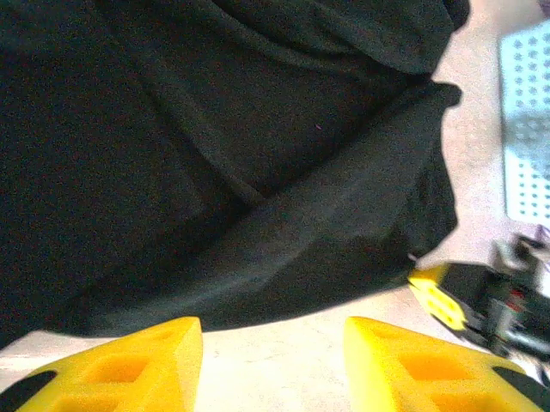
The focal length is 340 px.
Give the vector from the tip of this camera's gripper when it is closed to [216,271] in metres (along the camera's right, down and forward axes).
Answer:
(-0.035, 0.007, 0.127)

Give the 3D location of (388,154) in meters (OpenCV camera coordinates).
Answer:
(0.098, -0.043, 0.278)

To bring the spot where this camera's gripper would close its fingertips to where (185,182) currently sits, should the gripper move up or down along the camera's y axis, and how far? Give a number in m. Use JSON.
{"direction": "up", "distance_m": 0.052}

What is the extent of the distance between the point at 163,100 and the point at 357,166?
0.494 feet

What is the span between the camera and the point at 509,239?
1.783 feet

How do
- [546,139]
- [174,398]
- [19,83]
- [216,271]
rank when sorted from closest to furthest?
[174,398]
[19,83]
[216,271]
[546,139]

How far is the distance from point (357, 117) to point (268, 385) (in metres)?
0.255

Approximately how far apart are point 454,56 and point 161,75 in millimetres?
348

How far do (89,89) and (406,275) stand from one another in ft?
1.100

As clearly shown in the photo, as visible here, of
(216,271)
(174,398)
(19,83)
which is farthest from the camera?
(216,271)

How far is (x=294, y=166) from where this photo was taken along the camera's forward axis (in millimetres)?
273

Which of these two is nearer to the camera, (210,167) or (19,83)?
(19,83)

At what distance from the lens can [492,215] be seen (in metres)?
0.500

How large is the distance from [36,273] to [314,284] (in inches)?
8.11

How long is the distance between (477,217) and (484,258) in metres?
0.075

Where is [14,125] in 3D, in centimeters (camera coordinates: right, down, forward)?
(-12.9, -4.1, 16.9)

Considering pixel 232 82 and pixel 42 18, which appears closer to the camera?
pixel 42 18

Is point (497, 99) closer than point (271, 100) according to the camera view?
No

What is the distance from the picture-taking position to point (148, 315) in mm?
211

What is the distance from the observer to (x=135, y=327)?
21.0 cm

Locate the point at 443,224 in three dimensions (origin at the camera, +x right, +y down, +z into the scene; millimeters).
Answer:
(219, 22, 423)

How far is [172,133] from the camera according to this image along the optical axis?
21.5 centimetres

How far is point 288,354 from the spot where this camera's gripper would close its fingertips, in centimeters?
23.7

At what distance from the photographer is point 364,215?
11.60 inches

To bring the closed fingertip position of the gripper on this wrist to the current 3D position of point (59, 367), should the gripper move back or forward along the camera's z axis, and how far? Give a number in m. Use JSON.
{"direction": "back", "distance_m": 0.029}

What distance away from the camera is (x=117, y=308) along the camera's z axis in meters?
0.204

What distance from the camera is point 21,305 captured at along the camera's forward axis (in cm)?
17.8
